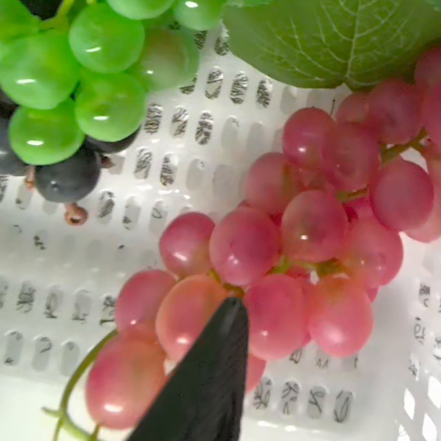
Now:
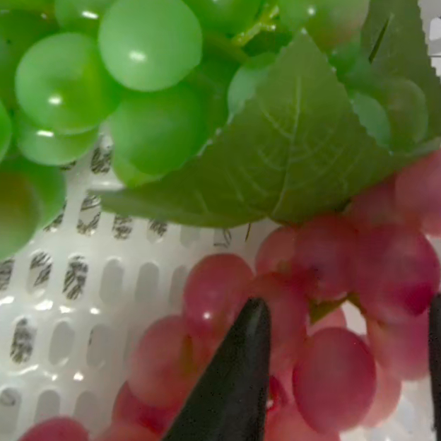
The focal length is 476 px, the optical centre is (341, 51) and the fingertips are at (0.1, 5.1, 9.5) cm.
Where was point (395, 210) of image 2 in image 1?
out of view
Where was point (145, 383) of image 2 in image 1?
[256, 195]
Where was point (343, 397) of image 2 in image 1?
[408, 203]
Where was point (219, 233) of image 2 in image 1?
[310, 97]
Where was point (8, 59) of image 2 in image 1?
out of view
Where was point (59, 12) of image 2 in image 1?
out of view
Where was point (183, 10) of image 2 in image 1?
out of view
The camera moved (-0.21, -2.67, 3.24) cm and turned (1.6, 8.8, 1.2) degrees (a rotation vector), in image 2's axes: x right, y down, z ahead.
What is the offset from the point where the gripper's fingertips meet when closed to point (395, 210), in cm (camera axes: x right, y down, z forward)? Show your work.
In image 1: out of view, so can't triangulate
Estimated depth ≈ 10.2 cm
Right of the camera ≈ 1.2 cm
Down from the camera ≈ 3.2 cm
Offset = (right, down, depth) − fingertips = (1.2, 3.2, 10.2) − (0.1, 5.1, 9.5) = (1.1, -1.9, 0.7) cm
Would the fingertips close on that exact spot? maybe
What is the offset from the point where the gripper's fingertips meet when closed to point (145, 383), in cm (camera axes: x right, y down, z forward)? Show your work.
In image 1: (256, 195)
Lens distortion: small
Corrected for the turn = (256, 195) rotated by (-1.6, -8.8, -1.2) degrees = (180, 218)
Parallax in y = 218 − 383 = -165 px
Pixels from centre = 218 − 51 = 167 px
Depth = (focal length × move down − pixels from centre × move ahead) / parallax = (476 × (-2.67) − 167 × 3.24) / (-165) = (-1270.92 − 541.08) / (-165) = -1812 / (-165) = 11.0 cm
Right of the camera ≈ -4.6 cm
Down from the camera ≈ 7.2 cm
Offset = (right, down, depth) − fingertips = (-4.6, 7.2, 11.0) − (0.1, 5.1, 9.5) = (-4.7, 2.1, 1.5) cm
Would the fingertips close on that exact spot? no
